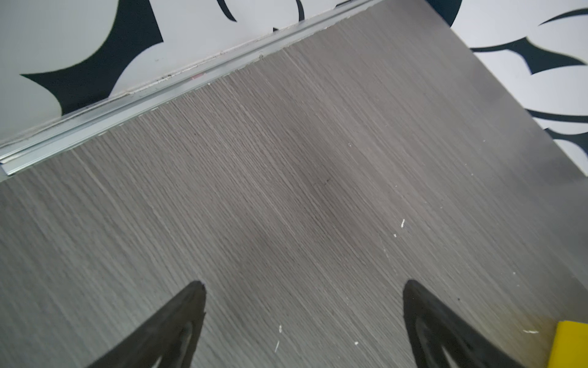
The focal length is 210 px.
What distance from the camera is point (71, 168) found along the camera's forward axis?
16.1 cm

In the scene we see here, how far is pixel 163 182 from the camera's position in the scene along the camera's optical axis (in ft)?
0.58

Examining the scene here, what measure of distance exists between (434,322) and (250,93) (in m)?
0.23

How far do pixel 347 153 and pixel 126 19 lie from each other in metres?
0.25

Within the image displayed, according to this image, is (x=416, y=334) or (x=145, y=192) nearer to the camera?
(x=416, y=334)

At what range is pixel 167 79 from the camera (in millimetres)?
253

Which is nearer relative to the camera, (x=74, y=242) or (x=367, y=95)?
(x=74, y=242)

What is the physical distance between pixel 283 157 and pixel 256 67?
113 mm

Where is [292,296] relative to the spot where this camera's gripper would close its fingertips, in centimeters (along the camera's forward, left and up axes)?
(8.0, 0.3, -4.1)

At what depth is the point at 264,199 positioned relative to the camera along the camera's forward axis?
0.20 meters

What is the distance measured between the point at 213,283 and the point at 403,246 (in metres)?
0.19

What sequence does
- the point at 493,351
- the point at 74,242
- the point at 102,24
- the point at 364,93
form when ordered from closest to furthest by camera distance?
the point at 493,351 < the point at 74,242 < the point at 102,24 < the point at 364,93

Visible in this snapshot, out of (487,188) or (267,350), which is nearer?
(267,350)

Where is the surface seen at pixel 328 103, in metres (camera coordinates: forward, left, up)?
(0.259, -0.040, 0.090)

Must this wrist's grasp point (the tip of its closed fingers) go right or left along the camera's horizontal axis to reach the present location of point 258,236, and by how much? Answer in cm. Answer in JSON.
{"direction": "left", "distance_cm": 3.2}

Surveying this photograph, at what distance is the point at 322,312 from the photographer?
0.579 feet

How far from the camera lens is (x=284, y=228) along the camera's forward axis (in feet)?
0.63

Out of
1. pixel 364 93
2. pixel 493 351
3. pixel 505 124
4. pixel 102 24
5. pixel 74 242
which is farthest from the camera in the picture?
pixel 505 124

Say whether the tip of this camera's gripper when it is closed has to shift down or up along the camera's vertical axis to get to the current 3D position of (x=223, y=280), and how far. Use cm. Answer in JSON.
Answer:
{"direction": "down", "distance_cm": 2.4}

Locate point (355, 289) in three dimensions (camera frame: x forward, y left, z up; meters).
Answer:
(0.191, -0.055, -0.095)

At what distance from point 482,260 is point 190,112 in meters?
0.36

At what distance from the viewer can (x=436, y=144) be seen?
0.29m

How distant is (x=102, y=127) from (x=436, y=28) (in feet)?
1.79

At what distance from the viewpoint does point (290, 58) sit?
0.27 meters

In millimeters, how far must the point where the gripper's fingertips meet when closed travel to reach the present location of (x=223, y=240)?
100

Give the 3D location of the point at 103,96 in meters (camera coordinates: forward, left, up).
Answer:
(0.223, 0.210, 0.084)

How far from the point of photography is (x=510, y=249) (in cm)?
26.4
